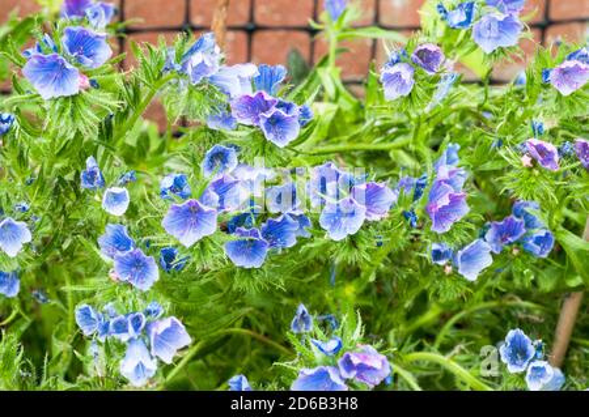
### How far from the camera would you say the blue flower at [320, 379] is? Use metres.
0.886 m

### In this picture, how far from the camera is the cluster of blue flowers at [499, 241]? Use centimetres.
103.8 cm

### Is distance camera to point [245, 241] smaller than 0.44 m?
No

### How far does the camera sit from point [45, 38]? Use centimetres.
92.9 cm

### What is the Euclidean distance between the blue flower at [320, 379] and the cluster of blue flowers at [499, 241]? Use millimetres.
195 mm

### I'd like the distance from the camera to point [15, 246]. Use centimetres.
95.9 cm

